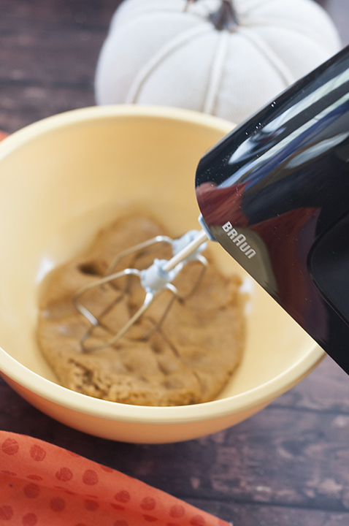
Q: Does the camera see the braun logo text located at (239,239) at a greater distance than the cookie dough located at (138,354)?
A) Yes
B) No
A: B
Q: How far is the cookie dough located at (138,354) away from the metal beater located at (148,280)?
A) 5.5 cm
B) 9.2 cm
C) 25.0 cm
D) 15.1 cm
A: A
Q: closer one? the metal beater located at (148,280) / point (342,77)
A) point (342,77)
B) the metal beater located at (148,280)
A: A
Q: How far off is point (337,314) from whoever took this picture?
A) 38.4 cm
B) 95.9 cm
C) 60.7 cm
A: A
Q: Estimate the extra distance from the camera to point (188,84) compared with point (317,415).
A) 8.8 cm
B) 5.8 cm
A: A
